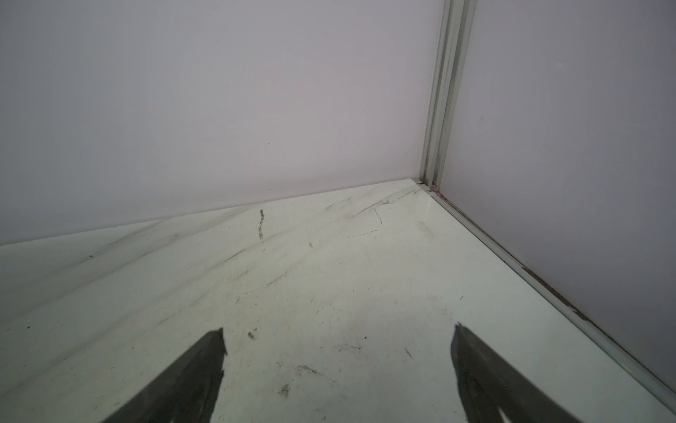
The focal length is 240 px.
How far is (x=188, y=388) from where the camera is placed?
0.074m

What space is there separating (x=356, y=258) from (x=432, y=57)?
333mm

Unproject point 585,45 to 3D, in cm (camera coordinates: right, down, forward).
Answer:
(24.4, -14.4, 22.9)

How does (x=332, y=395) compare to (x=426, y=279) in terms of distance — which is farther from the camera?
(x=426, y=279)

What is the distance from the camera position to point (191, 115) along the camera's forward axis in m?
0.342

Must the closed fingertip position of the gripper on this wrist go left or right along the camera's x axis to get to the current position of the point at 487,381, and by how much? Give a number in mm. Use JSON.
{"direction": "right", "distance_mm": 48}

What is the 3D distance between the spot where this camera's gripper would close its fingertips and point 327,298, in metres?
0.155

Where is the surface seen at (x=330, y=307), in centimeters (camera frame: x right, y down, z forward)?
(-0.4, 9.6, 23.5)

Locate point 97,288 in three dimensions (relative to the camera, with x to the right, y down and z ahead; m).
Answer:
(-0.264, 0.087, 0.263)

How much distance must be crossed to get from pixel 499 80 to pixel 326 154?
0.268 metres

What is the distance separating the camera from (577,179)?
252 millimetres

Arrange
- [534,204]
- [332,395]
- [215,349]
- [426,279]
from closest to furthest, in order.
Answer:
[215,349] < [332,395] < [426,279] < [534,204]

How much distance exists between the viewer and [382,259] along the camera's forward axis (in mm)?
286

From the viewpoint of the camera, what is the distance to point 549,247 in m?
0.290

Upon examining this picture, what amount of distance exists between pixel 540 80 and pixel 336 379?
0.362 metres

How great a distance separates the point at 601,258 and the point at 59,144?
0.664 metres

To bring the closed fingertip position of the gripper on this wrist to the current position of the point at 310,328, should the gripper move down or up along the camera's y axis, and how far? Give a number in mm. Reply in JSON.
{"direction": "down", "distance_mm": 56}

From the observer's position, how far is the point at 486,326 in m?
0.214

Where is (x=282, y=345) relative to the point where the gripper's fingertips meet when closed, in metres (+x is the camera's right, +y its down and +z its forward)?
(-0.044, 0.065, 0.113)

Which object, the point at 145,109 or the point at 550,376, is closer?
the point at 550,376

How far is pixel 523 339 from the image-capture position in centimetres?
20.3

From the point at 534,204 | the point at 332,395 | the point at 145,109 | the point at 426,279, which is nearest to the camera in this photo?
the point at 332,395

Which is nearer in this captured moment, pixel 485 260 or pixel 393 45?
pixel 485 260

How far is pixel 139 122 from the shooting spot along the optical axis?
1.084 feet

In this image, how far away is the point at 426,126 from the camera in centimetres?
44.3

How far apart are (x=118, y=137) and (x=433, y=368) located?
46.0 cm

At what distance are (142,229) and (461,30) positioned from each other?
1.804 feet
